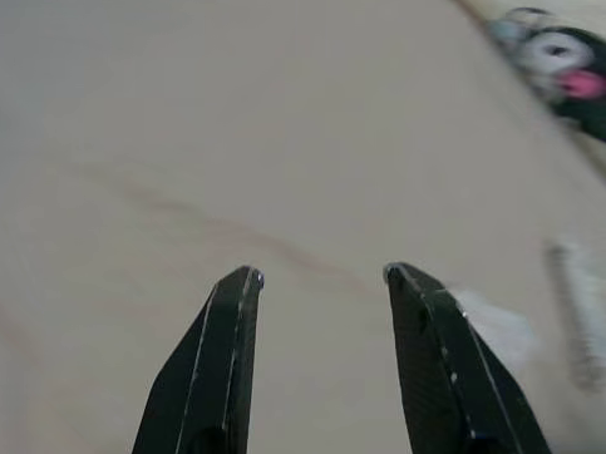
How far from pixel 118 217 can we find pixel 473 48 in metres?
0.55

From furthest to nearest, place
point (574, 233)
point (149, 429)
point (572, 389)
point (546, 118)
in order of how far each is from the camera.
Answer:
point (546, 118) > point (574, 233) > point (572, 389) > point (149, 429)

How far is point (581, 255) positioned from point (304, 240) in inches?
11.00

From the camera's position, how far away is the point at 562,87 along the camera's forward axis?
62.9cm

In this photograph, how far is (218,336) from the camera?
8.2 cm

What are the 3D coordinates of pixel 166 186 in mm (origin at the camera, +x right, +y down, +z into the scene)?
(-151, -45, 557)

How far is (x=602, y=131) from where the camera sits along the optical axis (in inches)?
23.22

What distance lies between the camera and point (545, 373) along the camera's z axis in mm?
453

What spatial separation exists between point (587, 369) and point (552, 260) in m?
0.11

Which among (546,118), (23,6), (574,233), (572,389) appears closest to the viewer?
(572,389)

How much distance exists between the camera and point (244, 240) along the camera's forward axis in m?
0.52

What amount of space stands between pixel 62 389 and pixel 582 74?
26.14 inches

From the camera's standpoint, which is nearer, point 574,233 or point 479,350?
point 479,350

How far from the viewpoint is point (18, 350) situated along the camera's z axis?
44.3cm

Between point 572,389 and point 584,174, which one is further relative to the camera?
point 584,174

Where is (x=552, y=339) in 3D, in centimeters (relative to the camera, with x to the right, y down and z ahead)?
(22.4, 10.0, 47.0)

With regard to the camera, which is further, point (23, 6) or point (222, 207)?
point (23, 6)

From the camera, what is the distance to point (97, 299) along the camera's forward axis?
474 millimetres

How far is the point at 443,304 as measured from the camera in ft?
0.29

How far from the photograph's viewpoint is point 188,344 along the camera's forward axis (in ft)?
0.27

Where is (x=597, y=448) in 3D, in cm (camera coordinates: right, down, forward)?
(24.1, 18.1, 43.5)

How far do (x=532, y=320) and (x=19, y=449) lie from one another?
0.45 metres

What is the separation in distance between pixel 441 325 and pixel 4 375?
458 millimetres
